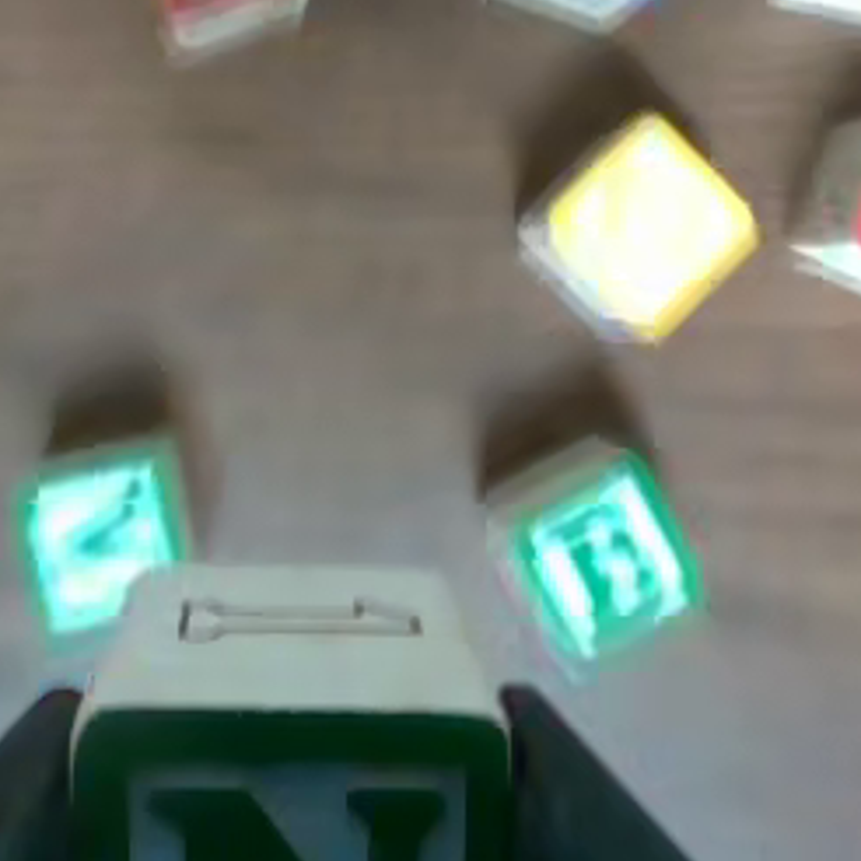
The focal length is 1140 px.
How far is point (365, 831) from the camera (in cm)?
7.3
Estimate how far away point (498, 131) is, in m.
0.245
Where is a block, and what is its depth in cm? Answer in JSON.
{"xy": [288, 764], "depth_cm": 7.3}
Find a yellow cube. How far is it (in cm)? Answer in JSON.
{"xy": [638, 232], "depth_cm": 21.6}
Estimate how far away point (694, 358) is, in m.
0.247
